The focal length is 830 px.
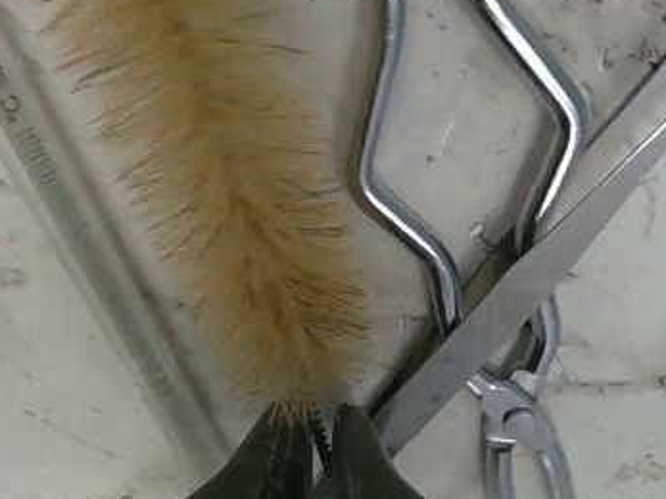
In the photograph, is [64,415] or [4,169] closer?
[4,169]

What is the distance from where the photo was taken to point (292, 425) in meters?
0.129

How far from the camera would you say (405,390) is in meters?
0.146

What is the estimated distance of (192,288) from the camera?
0.446ft

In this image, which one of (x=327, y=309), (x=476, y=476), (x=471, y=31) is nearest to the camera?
(x=471, y=31)

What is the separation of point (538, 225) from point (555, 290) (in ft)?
0.046

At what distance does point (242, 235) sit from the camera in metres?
0.131

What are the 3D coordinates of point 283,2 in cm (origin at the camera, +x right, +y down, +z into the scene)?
(-0.6, -3.2, 11.2)

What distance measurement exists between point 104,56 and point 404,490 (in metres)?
0.070

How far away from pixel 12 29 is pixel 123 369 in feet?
0.194

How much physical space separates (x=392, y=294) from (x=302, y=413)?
0.026 m

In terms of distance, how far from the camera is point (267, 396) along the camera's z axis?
14.8 centimetres

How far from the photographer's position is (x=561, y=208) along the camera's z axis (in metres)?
0.130

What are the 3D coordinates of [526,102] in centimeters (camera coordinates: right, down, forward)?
(2.8, -2.1, 12.1)

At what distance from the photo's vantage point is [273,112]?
4.74 inches

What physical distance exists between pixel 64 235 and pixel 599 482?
0.372 ft

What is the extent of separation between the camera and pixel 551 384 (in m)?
0.150

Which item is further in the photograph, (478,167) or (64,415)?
(64,415)

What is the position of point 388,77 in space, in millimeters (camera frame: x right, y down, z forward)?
(8, -24, 118)

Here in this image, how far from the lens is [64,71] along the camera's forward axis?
11.7 cm

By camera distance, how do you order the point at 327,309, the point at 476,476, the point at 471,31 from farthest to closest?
1. the point at 476,476
2. the point at 327,309
3. the point at 471,31

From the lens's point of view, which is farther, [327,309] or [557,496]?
[557,496]
